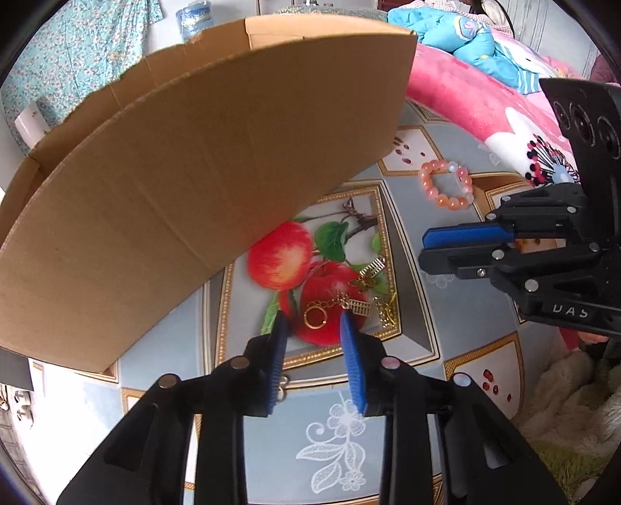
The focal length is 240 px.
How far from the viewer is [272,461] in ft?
0.307

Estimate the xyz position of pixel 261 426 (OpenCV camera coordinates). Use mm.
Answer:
(-26, 88, 103)

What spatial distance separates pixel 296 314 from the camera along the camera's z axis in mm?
131

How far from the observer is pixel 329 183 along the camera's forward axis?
0.158 metres

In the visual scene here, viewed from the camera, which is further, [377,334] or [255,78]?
[377,334]

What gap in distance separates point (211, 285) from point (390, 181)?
151 millimetres

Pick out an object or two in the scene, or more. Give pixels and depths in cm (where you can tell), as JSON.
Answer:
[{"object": "pink blanket", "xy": [466, 101], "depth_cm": 22.2}, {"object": "tall cardboard box", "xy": [214, 175], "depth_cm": 8.7}, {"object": "pink-orange bead bracelet", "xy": [452, 202]}, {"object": "apple-print tablecloth", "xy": [407, 343], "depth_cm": 12.1}]

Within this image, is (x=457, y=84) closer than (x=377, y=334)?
No

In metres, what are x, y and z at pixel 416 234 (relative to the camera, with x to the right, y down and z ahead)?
(0.072, -0.018, 0.151)

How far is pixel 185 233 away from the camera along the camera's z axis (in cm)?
9.8

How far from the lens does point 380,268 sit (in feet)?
0.463

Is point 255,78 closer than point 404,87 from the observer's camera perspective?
Yes

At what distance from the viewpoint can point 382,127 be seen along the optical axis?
0.482ft

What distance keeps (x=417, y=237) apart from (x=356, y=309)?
0.066 m

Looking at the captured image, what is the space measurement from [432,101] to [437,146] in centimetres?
14.9

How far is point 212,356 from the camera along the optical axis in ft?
0.396

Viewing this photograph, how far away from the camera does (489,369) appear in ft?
0.351

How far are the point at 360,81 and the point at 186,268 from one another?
0.135 meters
